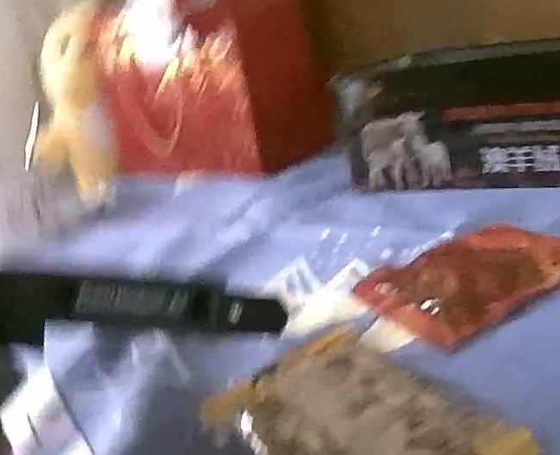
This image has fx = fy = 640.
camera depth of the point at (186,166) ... 64 centimetres
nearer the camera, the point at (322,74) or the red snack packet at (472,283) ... The red snack packet at (472,283)
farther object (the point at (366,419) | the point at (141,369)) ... The point at (141,369)
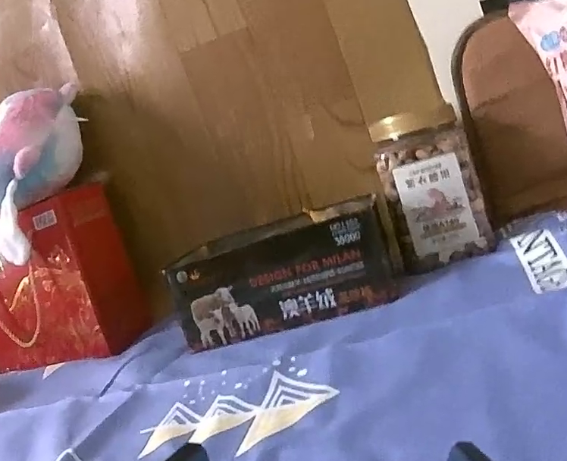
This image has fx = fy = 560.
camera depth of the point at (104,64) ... 67 centimetres
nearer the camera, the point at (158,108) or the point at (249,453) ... The point at (249,453)
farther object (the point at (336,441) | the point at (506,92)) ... The point at (506,92)
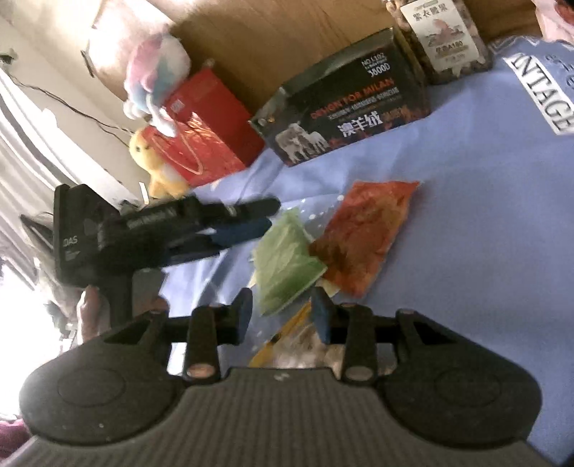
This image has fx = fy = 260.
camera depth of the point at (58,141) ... 66 centimetres
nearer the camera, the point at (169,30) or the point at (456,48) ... The point at (456,48)
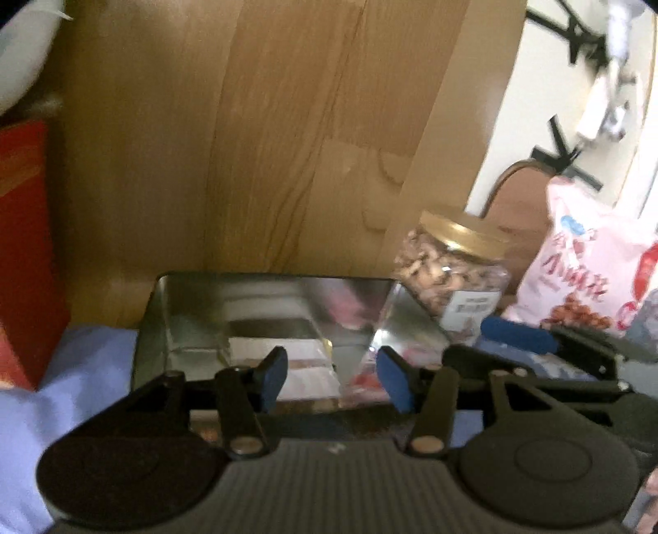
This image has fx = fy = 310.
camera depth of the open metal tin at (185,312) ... 22 centimetres
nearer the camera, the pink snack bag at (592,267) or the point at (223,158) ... The point at (223,158)
